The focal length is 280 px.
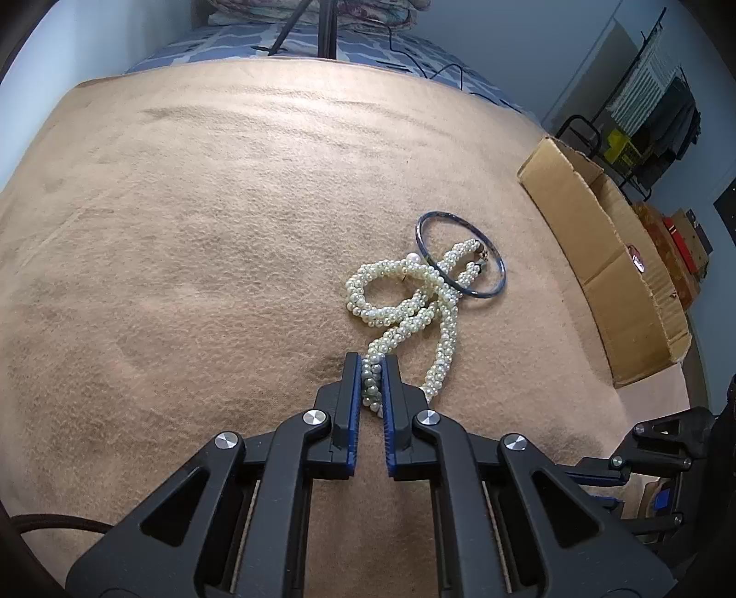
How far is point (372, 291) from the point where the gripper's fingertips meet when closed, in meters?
0.037

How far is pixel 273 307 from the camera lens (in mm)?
127

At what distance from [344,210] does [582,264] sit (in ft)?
0.694

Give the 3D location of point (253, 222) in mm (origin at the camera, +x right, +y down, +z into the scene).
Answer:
(-64, -38, 147)

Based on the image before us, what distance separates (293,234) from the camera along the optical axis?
150 millimetres

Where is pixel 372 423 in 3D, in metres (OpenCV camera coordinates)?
(0.002, 0.057, 0.113)

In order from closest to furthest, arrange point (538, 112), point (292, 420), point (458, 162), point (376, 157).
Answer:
1. point (292, 420)
2. point (376, 157)
3. point (458, 162)
4. point (538, 112)

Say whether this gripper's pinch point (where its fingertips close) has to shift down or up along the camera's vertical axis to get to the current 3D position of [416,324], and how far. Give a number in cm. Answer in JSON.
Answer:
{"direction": "up", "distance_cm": 1.8}

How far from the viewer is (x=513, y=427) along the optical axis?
127mm

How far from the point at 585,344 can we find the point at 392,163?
214 millimetres

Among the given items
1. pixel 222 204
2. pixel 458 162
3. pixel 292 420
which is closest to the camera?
pixel 292 420

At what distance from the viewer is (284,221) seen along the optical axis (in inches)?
6.01

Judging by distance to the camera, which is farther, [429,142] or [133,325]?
[429,142]

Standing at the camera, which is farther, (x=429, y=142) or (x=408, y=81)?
(x=408, y=81)

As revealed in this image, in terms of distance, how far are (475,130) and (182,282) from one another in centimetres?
36.7

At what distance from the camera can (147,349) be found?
0.097 metres

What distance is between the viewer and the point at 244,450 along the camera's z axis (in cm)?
6.5

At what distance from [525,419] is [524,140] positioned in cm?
43.5

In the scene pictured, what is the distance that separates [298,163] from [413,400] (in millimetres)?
168

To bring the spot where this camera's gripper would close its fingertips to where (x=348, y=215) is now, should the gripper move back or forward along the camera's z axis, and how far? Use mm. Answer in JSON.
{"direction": "forward", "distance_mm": 38}

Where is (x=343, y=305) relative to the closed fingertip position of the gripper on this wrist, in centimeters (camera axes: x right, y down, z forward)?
(-1.2, -2.8, 0.7)

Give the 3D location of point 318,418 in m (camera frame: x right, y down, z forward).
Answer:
(-0.015, 0.038, 0.077)

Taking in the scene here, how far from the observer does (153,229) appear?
12.5 centimetres

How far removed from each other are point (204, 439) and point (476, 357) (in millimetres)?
138

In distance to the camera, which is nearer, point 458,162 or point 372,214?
point 372,214

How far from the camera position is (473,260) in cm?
17.8

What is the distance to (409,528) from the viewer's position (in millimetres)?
91
